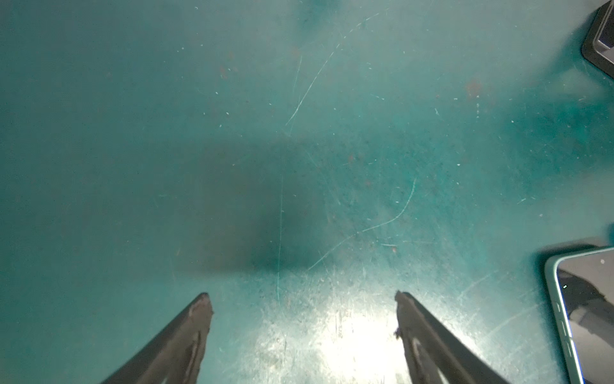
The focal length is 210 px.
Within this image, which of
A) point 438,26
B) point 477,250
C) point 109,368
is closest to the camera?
point 109,368

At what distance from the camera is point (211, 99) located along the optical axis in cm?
17.0

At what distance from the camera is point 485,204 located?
17.5cm

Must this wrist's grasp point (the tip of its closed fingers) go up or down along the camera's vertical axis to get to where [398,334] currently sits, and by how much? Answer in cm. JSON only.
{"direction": "down", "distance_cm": 4.9}

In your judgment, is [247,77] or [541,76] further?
[541,76]

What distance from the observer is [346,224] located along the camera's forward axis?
164 mm

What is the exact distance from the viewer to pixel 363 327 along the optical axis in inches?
6.07

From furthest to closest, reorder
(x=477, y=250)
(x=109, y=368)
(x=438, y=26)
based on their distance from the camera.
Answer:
1. (x=438, y=26)
2. (x=477, y=250)
3. (x=109, y=368)

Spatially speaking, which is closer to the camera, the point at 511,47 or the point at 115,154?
the point at 115,154

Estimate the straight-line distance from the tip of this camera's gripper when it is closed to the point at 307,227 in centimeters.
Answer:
7.1

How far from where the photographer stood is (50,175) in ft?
0.501

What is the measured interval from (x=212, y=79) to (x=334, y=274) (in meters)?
0.171

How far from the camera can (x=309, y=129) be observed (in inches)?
6.80

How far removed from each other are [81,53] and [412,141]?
0.271 metres

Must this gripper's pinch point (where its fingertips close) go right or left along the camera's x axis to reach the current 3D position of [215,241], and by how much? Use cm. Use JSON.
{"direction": "left", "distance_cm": 6.3}

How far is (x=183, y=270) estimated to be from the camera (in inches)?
5.93

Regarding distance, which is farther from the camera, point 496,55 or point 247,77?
point 496,55

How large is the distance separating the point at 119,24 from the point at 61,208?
0.461 feet

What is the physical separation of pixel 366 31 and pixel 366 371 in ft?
0.827

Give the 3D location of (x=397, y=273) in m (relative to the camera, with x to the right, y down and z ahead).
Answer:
(0.070, 0.061, 0.162)

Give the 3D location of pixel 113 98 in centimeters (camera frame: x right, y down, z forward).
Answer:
(-14.6, -6.3, 16.4)

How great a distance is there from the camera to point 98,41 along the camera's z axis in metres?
0.170

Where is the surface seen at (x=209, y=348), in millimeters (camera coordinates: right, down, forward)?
(-63, 102, 145)

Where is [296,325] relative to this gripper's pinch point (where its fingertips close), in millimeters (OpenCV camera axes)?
(-5, 40, 57)

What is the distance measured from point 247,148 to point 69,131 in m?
0.130

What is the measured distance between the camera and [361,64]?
185 millimetres

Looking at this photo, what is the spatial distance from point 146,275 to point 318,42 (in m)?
0.214
